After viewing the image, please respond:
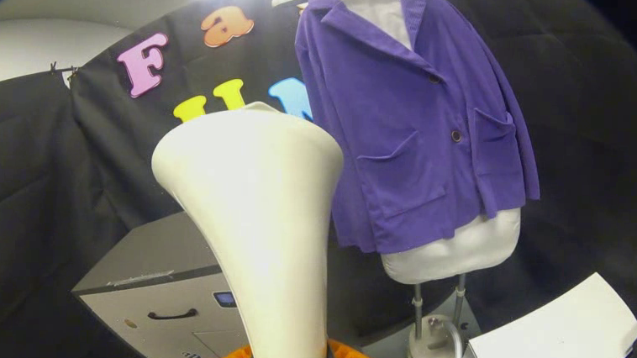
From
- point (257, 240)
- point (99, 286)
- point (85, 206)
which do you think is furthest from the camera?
point (85, 206)

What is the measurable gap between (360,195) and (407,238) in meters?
0.123

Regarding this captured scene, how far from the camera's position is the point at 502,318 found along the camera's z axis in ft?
2.891

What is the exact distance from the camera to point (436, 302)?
1.152m

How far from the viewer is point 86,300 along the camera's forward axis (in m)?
0.334

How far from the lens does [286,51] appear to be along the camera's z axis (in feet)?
3.071

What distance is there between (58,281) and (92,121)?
755mm

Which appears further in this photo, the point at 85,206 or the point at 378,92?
the point at 85,206

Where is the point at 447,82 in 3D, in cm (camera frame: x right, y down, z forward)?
(22.9, -20.5, 42.5)

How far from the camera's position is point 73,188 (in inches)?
30.43

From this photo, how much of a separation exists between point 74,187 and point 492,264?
54.57 inches

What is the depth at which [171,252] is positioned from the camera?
1.275ft

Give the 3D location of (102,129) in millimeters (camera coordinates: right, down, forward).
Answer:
(-866, -287, 872)

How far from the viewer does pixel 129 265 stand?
0.390m

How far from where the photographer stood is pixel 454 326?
71.4 centimetres

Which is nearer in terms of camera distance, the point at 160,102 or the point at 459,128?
the point at 459,128

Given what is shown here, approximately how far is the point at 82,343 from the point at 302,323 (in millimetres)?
1159

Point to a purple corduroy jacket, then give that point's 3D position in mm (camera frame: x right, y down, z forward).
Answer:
(416,123), at (170, -115, 453)
